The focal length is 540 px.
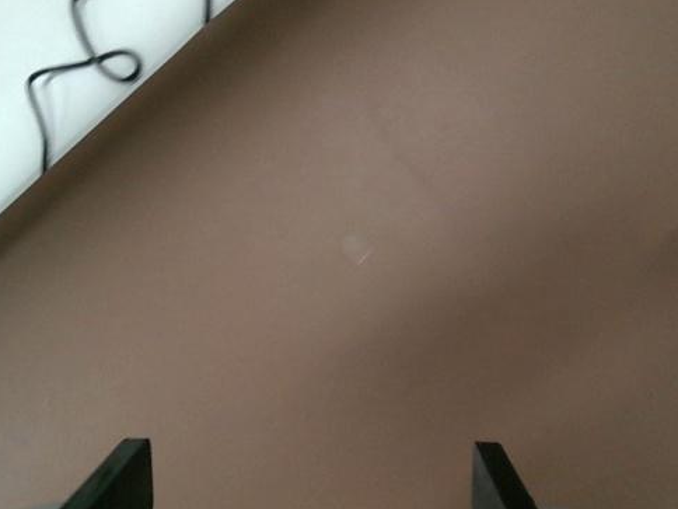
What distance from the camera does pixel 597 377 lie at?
0.49 m

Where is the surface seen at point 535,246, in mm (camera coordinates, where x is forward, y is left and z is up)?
(482, -176, 8)

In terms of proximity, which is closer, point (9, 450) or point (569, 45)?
point (569, 45)

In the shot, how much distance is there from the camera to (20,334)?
557mm

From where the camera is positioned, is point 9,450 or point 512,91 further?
point 9,450

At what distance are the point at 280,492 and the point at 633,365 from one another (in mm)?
355

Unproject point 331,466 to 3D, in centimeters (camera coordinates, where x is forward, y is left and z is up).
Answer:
(52.9, 0.7, -20.5)

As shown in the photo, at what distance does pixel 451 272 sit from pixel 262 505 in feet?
0.98

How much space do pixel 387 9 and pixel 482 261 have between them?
24.0 centimetres

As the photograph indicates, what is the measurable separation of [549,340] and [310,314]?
0.722 ft

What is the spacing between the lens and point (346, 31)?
0.48 m

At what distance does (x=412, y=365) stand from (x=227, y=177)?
246 mm

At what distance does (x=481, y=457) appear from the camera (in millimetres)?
139

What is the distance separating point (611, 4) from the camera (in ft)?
1.50

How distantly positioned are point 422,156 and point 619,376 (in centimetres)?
26.7

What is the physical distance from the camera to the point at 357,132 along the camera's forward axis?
491 millimetres

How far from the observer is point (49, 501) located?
0.58 metres

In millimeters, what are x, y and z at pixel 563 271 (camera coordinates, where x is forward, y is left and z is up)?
(481, -201, -15)

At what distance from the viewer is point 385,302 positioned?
502 millimetres

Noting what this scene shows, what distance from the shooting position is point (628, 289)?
1.561 feet

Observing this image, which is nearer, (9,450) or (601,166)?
(601,166)
